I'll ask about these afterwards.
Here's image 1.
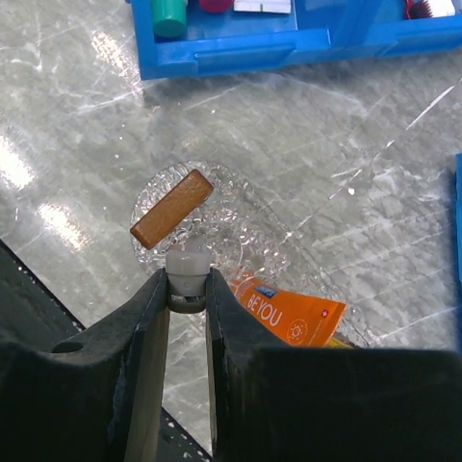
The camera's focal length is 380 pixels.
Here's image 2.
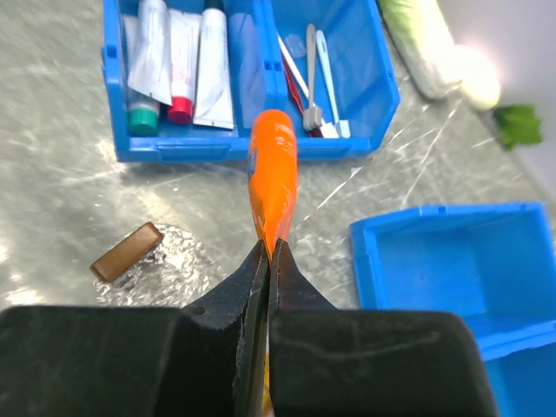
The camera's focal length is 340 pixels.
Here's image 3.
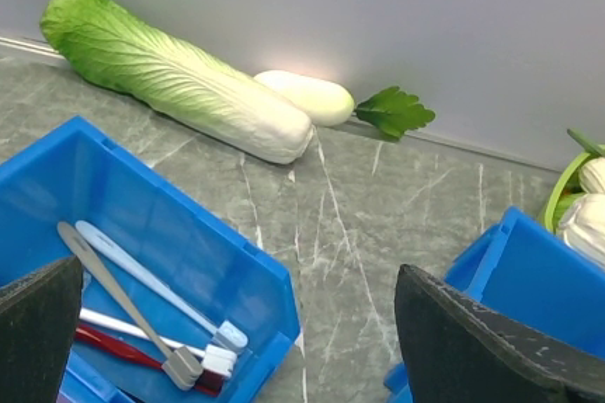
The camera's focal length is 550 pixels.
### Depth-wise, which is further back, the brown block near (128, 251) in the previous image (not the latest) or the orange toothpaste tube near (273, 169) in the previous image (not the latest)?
Farther: the brown block

